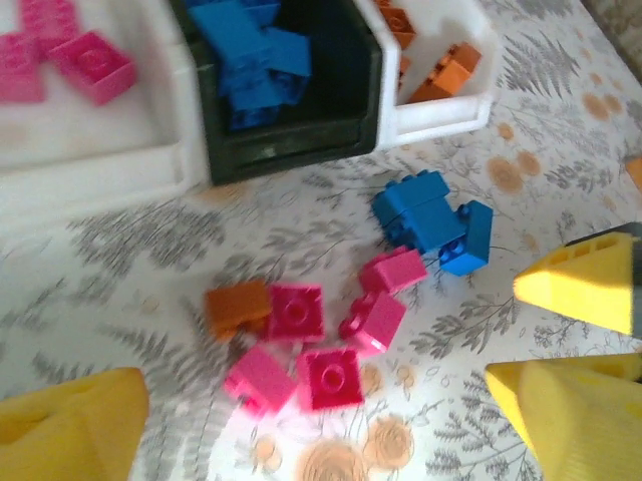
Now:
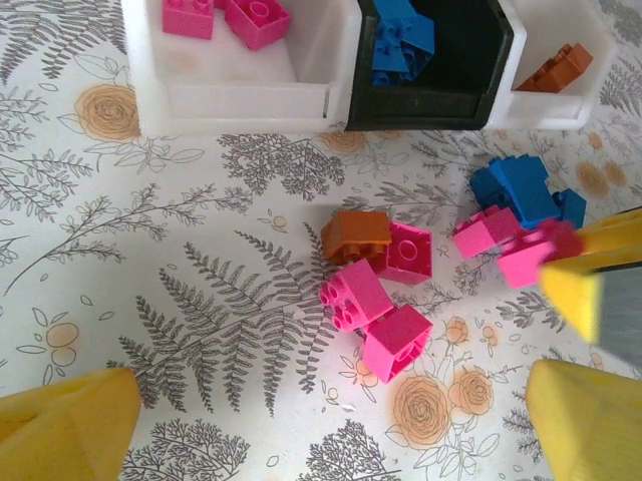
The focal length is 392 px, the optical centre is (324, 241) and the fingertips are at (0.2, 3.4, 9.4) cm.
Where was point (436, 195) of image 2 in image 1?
[334, 231]
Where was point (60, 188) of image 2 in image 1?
out of view
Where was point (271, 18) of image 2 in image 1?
[111, 67]
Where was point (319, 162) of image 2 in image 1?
[193, 223]
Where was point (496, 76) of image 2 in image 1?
[373, 97]
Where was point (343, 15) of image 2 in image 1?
[172, 69]
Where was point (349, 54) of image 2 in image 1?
[189, 110]
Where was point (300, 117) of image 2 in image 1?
[151, 187]
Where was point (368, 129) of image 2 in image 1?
[240, 179]
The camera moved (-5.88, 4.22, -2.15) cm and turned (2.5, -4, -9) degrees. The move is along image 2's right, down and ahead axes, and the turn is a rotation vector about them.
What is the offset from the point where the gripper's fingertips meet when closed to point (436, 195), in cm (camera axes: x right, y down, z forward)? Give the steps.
Match in image 1: (334, 231)
Lens distortion: small
With the camera's turn undone = (334, 231) rotated by (-2.5, 4, 9) degrees = (361, 252)
Parallax in x = 361 - 436 = -75 px
Pixels from centre = 361 - 324 = 37 px
Depth = (focal length * move right - pixels from centre * move ahead) / parallax = (392 * (-5.88) - 37 * (-2.15)) / (-75) = (-2304.96 - (-79.55)) / (-75) = -2225.41 / (-75) = 29.7 cm
Right of the camera = (x - centre x) * depth / focal length = (436 - 324) * 29.7 / 392 = 8.5 cm
Down from the camera = (y - centre y) * depth / focal length = (195 - 241) * 29.7 / 392 = -3.5 cm
From the fingertips = (right, down, depth) - fingertips = (8.5, -3.5, 29.7) - (0.2, 3.4, 9.4) = (8.3, -6.9, 20.3) cm
Between the fingers? no
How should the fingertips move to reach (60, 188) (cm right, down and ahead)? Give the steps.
Match in image 1: out of view, so can't triangulate
Depth: about 20.4 cm
Right of the camera: about -13.9 cm
Down from the camera: about -2.8 cm
From the fingertips = (right, down, depth) - fingertips = (-13.9, -2.8, 20.4) - (0.2, 3.4, 9.4) = (-14.1, -6.2, 11.0) cm
Between the fingers? no
